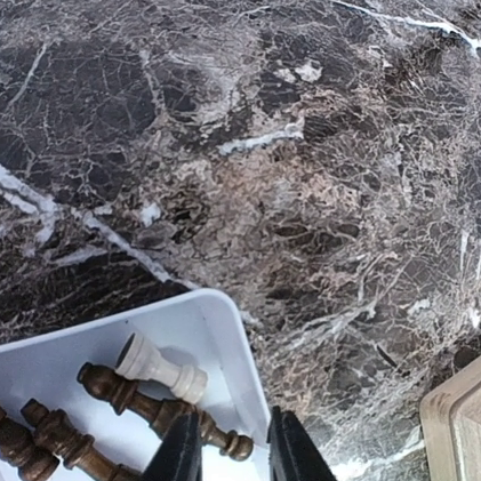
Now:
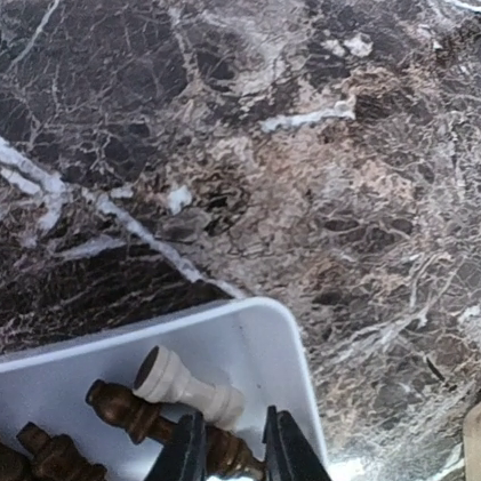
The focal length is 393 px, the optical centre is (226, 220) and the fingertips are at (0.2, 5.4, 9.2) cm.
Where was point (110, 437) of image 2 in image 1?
[97, 409]
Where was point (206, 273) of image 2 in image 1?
[174, 274]
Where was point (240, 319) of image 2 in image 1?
[202, 311]
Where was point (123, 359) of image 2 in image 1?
[106, 344]
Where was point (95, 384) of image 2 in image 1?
[84, 366]
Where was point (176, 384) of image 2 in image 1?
[149, 363]
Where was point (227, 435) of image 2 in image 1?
[194, 409]
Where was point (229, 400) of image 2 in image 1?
[194, 378]
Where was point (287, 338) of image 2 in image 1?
[232, 322]
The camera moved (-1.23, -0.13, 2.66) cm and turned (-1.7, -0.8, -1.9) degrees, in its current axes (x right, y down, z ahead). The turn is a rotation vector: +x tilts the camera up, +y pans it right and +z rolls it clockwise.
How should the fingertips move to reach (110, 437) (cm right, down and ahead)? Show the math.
Match in image 1: (97, 409)
Lens distortion: too large to triangulate
Depth by eye ≈ 10.2 cm
Right of the camera ≈ -3.5 cm
Down from the camera ≈ 6.5 cm
From the fingertips = (right, down, depth) − fingertips = (-3.5, 6.5, 10.2) − (0.2, 5.4, 9.2) = (-3.7, 1.1, 1.0) cm
Between the fingers? maybe
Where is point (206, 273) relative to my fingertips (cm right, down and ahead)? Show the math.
Match in image 1: (174, 274)
Lens distortion: small
Corrected for the turn = (174, 274) rotated by (1.7, 0.8, 1.9) degrees = (178, 260)
Disparity in x = 178 − 206 = -28 px
Pixels from centre = 178 − 226 = -48 px
Depth = (focal length × move right − pixels from centre × move ahead) ÷ disparity = (393 × (-1.23) − (-48) × 2.66) ÷ (-28) = (-483.39 − (-127.68)) ÷ (-28) = -355.71 ÷ (-28) = 12.7 cm
Right of the camera = (x − centre x) × depth ÷ focal length = (206 − 226) × 12.7 ÷ 393 = -0.6 cm
Down from the camera = (y − centre y) × depth ÷ focal length = (273 − 220) × 12.7 ÷ 393 = 1.7 cm
From the fingertips = (right, down, depth) − fingertips = (-0.6, 1.7, 12.7) − (0.2, 5.4, 9.2) = (-0.8, -3.7, 3.5) cm
Between the fingers? no
